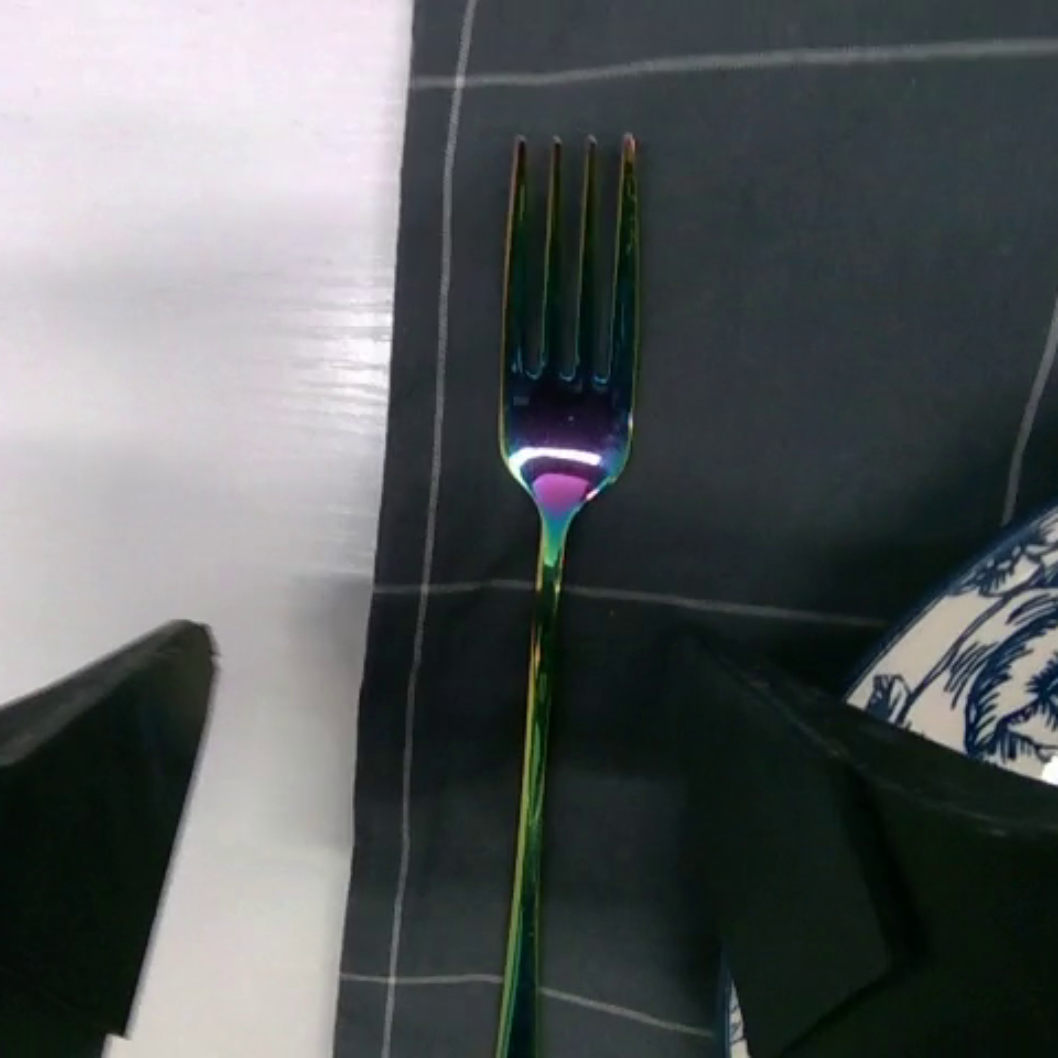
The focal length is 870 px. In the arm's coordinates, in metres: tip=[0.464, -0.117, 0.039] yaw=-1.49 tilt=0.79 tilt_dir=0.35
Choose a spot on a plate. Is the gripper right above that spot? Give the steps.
Plate: pixel (1030, 666)
Going straight down, the gripper lands at: (442, 632)
Error right in the image ≈ 0.091 m
Error up in the image ≈ 0.001 m
Image right, in the arm's axes = (cos(yaw), sin(yaw)) = (cos(-1.49), sin(-1.49)) = (0.081, -0.997)
Image up, in the arm's axes = (-sin(yaw), cos(yaw)) = (0.997, 0.081)
Move = error right * image right + error up * image up = 0.091 * (0.081, -0.997) + 0.001 * (0.997, 0.081) = (0.008, -0.091) m
New position = tip + move = (0.464, -0.117) + (0.008, -0.091) = (0.472, -0.208) m
Distance to move = sqrt(0.008^2 + (-0.091)^2) = 0.091 m
Lined up (within 0.02 m)? 0.091 >= 0.02, so no
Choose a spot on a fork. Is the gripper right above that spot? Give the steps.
Fork: pixel (565, 406)
Going straight down, the gripper lands at: (442, 632)
Error right in the image ≈ 0.022 m
Error up in the image ≈ 0.038 m
Image right, in the arm's axes = (cos(yaw), sin(yaw)) = (cos(-1.49), sin(-1.49)) = (0.081, -0.997)
Image up, in the arm's axes = (-sin(yaw), cos(yaw)) = (0.997, 0.081)
Move = error right * image right + error up * image up = 0.022 * (0.081, -0.997) + 0.038 * (0.997, 0.081) = (0.040, -0.019) m
New position = tip + move = (0.464, -0.117) + (0.040, -0.019) = (0.504, -0.136) m
Distance to move = sqrt(0.040^2 + (-0.019)^2) = 0.044 m
Lined up (within 0.02 m)? 0.044 >= 0.02, so no
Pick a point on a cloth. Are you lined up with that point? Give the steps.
Cloth: pixel (909, 219)
Going straight down, the gripper lands at: (442, 632)
Error right in the image ≈ 0.070 m
Error up in the image ≈ 0.065 m
Image right, in the arm's axes = (cos(yaw), sin(yaw)) = (cos(-1.49), sin(-1.49)) = (0.081, -0.997)
Image up, in the arm's axes = (-sin(yaw), cos(yaw)) = (0.997, 0.081)
Move = error right * image right + error up * image up = 0.070 * (0.081, -0.997) + 0.065 * (0.997, 0.081) = (0.070, -0.065) m
New position = tip + move = (0.464, -0.117) + (0.070, -0.065) = (0.534, -0.182) m
Distance to move = sqrt(0.070^2 + (-0.065)^2) = 0.096 m
Lined up (within 0.02 m)? 0.096 >= 0.02, so no
